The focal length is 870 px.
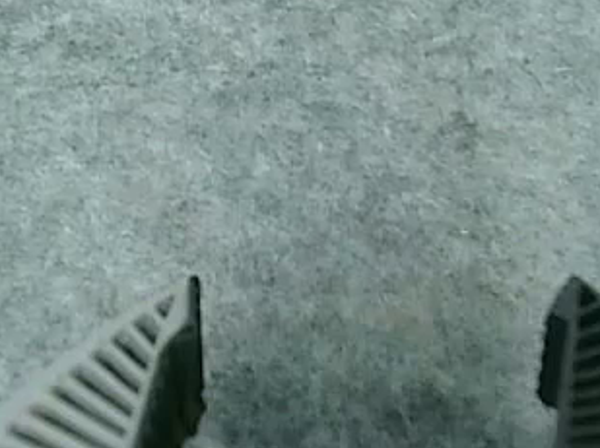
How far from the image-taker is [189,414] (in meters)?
0.116

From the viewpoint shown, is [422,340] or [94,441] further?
[422,340]

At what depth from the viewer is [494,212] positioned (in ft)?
0.742

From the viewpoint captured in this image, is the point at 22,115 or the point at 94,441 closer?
the point at 94,441

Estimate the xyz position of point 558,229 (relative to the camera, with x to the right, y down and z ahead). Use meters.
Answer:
(0.067, 0.001, 0.229)

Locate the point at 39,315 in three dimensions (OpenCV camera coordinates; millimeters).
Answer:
(-54, 19, 184)

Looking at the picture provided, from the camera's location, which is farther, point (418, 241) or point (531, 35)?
point (531, 35)

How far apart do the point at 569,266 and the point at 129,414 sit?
15.2 centimetres

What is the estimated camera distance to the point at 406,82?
0.786ft

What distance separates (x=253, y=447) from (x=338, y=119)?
0.087 meters

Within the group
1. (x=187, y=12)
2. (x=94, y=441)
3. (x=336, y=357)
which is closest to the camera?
(x=94, y=441)

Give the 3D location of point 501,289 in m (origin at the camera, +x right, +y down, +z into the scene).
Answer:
(0.049, 0.016, 0.216)

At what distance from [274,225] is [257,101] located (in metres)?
0.036

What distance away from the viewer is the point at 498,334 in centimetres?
21.0

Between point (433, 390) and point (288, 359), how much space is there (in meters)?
0.034

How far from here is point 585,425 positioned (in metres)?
0.098

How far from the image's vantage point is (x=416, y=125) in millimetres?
233

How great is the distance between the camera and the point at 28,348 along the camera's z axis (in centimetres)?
18.0

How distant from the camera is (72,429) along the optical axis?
9.6 cm

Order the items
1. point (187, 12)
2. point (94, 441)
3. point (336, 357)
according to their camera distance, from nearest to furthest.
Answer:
1. point (94, 441)
2. point (336, 357)
3. point (187, 12)

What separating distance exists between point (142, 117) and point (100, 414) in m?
0.125

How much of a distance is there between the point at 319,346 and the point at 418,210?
0.152ft

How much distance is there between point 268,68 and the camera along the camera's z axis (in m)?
0.229
